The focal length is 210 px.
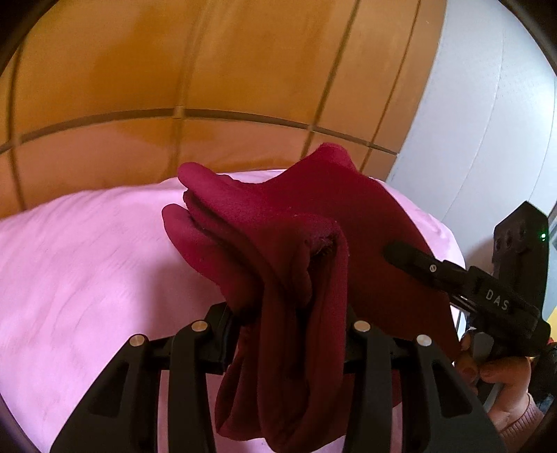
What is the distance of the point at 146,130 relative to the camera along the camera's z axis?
333 mm

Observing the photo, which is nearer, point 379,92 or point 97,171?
point 97,171

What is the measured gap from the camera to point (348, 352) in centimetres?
6.5

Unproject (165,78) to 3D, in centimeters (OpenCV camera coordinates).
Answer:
(-20.9, -28.5, 28.5)

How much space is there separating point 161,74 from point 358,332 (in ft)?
1.499

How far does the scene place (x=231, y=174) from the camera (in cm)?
48.0

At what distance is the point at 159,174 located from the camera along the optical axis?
0.410 metres

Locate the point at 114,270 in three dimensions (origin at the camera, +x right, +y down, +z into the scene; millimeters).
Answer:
(-197, 46, 202)

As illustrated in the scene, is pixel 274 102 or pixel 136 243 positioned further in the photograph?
pixel 274 102

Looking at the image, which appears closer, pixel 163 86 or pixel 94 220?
pixel 94 220

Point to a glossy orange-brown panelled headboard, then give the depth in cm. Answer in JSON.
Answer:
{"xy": [209, 70], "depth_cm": 32.1}

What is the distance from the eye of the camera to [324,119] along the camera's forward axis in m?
0.577

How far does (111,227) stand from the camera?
24.5 centimetres

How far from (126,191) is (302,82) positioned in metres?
0.476

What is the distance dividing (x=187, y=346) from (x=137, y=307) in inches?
6.83

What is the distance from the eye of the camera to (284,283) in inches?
3.15

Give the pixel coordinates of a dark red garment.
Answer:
(279, 251)

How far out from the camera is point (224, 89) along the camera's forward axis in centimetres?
37.0

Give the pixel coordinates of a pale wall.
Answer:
(487, 122)

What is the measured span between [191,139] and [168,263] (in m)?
0.296

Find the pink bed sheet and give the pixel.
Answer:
(87, 261)
